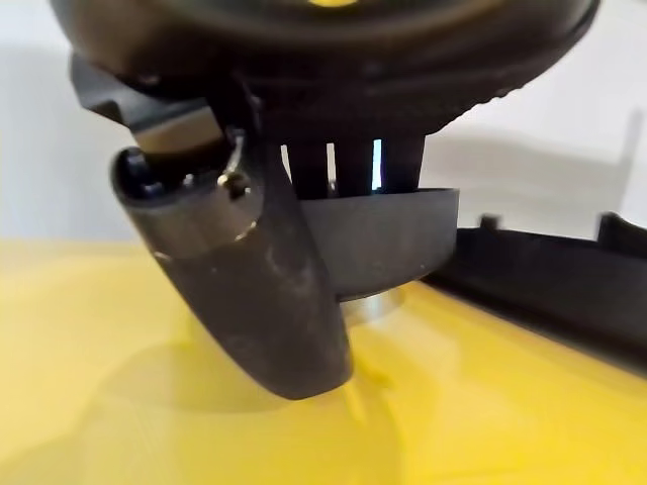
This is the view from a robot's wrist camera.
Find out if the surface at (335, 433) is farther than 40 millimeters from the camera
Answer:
Yes
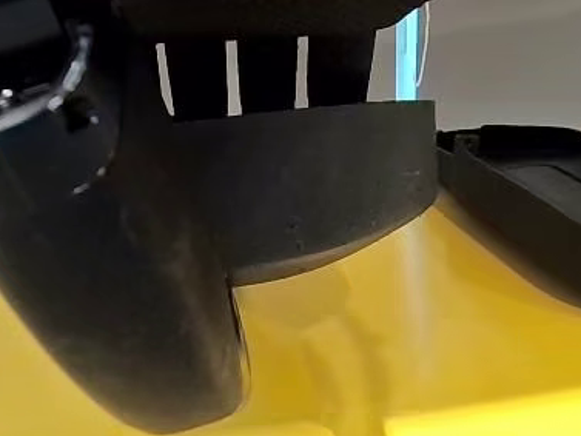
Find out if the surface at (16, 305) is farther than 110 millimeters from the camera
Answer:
No
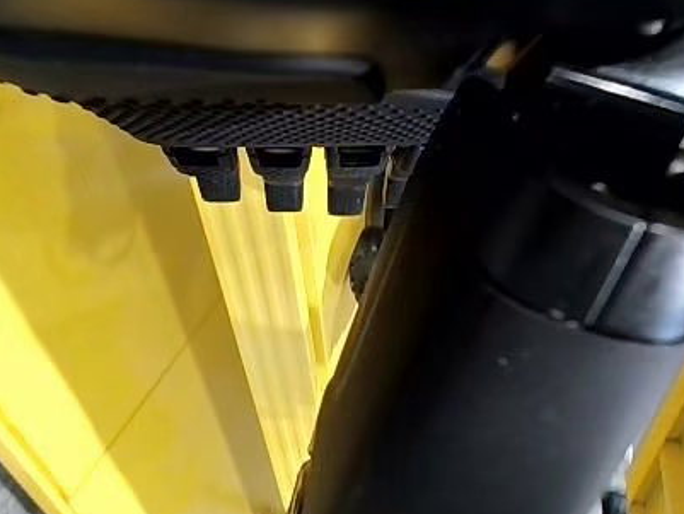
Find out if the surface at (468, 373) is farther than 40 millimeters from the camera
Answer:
Yes
